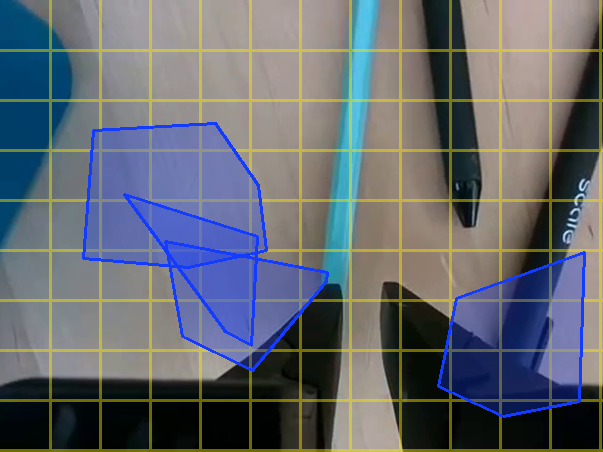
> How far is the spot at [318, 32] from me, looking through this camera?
4.7 inches
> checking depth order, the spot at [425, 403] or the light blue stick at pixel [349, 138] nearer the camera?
the spot at [425, 403]
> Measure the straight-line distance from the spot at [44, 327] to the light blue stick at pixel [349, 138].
4.5 inches
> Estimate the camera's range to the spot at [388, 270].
4.8 inches
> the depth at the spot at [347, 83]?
4.6 inches
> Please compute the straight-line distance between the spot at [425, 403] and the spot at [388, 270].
2.1 inches
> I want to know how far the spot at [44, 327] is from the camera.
5.3 inches
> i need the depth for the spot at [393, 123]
4.7 inches
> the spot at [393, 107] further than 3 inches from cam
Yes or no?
yes
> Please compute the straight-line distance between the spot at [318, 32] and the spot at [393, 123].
1.4 inches
